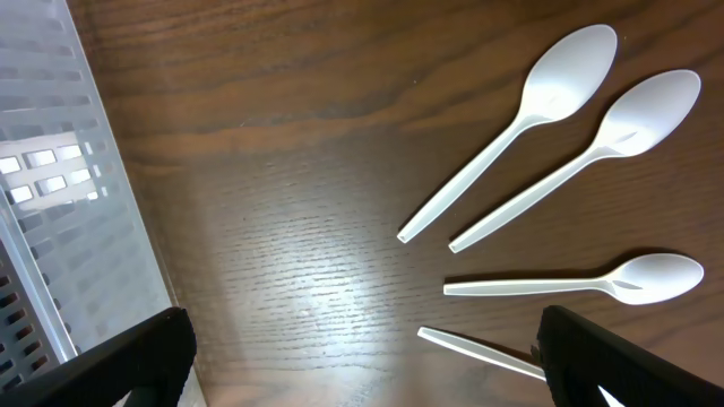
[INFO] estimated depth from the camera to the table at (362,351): 27.2 cm
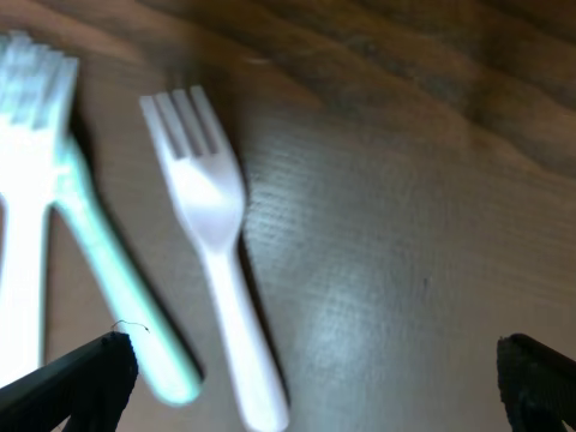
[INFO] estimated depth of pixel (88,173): 14.6 cm
